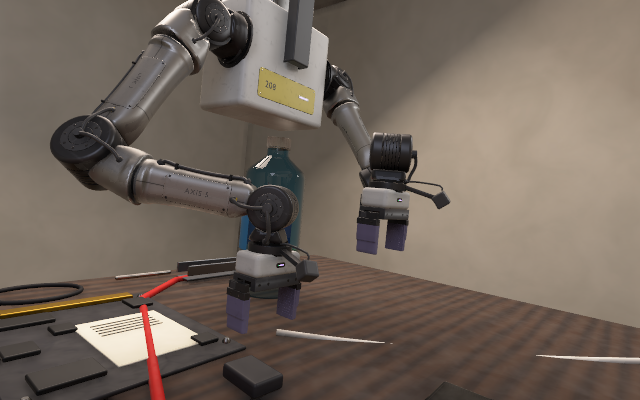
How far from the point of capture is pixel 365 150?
1.015 meters

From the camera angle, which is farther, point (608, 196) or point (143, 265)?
point (143, 265)

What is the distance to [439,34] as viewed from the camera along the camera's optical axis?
2582 mm

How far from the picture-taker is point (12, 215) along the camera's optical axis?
2361 millimetres

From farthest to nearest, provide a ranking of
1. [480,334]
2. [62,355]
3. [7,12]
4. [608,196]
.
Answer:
1. [7,12]
2. [608,196]
3. [480,334]
4. [62,355]

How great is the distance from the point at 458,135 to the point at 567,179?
2.259ft

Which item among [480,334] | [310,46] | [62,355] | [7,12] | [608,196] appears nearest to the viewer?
[62,355]

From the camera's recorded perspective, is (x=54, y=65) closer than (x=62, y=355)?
No

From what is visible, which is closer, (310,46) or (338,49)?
(310,46)

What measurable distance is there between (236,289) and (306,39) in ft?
2.246

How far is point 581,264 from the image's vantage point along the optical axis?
2016mm

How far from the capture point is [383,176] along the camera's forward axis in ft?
2.178

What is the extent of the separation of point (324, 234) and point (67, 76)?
2203 mm

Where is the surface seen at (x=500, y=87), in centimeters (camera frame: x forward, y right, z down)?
(231.7, 114.2, -71.2)

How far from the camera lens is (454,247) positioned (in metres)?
2.445

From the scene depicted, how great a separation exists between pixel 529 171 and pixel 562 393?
5.945 ft

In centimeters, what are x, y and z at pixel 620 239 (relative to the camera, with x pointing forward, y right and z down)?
(191.9, 157.5, 20.7)

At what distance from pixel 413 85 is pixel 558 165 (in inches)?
43.43

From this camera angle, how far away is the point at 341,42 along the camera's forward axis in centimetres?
311.2

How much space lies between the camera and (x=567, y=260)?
205.6 cm

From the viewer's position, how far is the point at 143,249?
3049 millimetres

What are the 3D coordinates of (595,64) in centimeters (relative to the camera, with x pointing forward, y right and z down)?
(202.2, 152.1, -74.8)

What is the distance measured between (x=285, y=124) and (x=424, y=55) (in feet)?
6.534
